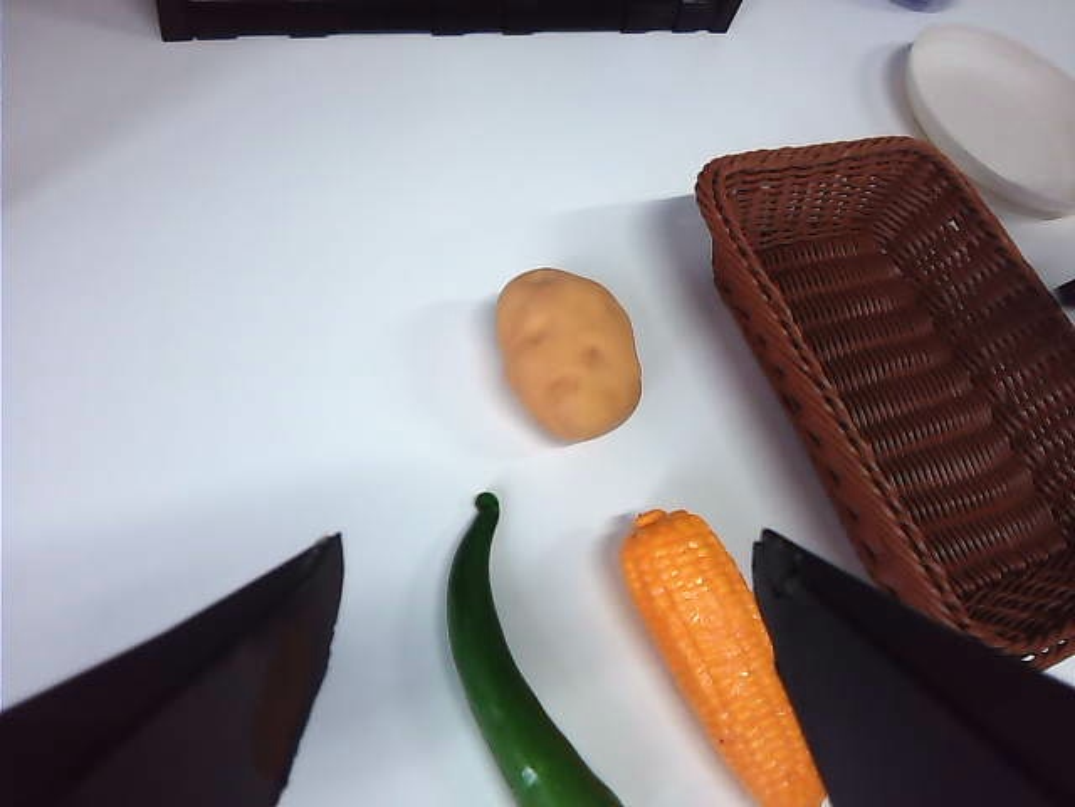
**Question:** How wide does the hand have to open to take the potato near (570, 353)?
**Answer:** 65mm

**Question:** Length of the straight line joining the basket near (907, 372) and the cucumber near (506, 681)?
**Answer:** 303mm

**Question:** Which one is deeper in the image, the basket near (907, 372) or the corn near (721, 646)?
**Answer:** The basket

**Question:** Between the cucumber near (506, 681) and the potato near (570, 353), which is further from where the shot was taken?
**Answer:** The potato

